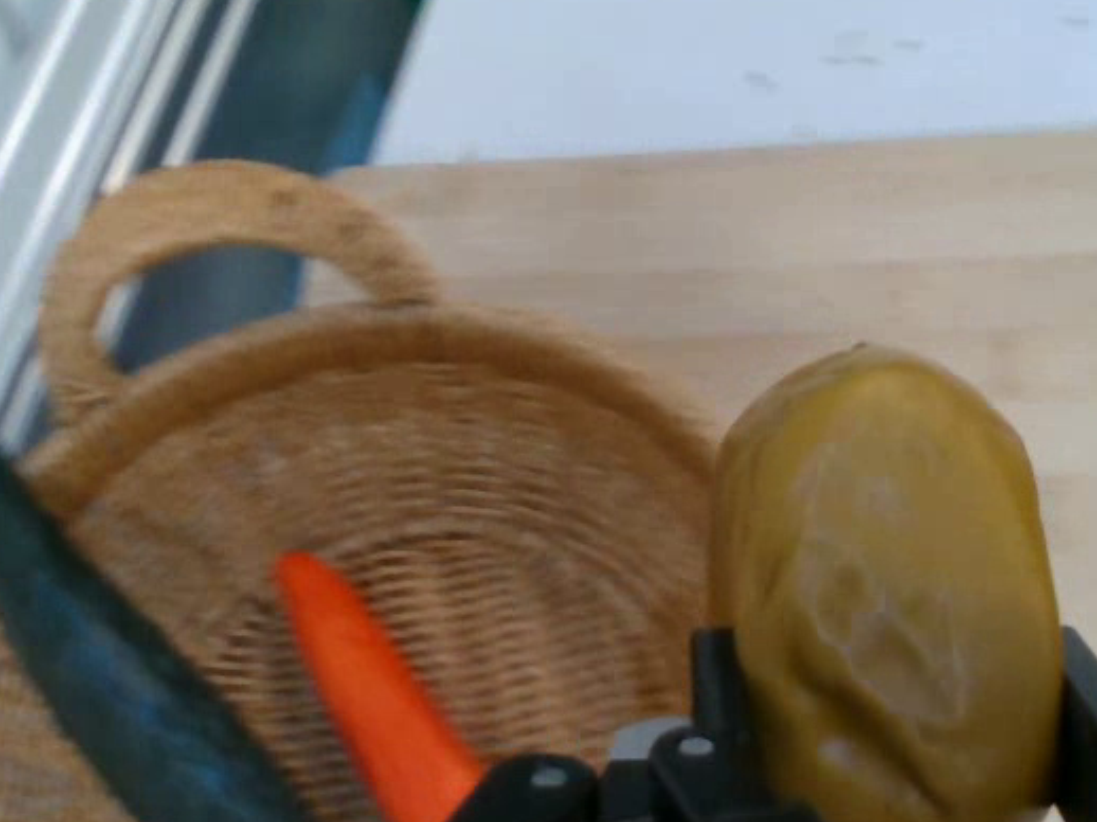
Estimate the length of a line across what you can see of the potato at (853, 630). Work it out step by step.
True span: about 4.2 cm
Endpoints: (738, 651), (1054, 594)
Apparent span = sqrt((1054 - 738)^2 + (651 - 594)^2) = 321 px
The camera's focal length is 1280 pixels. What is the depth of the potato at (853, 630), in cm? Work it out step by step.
Depth = focal length * true span / apparent span = 1280 * 4.2 / 321 = 16.7 cm
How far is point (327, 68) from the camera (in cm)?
55.3
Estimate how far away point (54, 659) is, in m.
0.33
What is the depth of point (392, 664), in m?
0.36
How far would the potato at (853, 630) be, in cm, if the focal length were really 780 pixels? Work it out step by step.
Depth = focal length * true span / apparent span = 780 * 4.2 / 321 = 10.2 cm
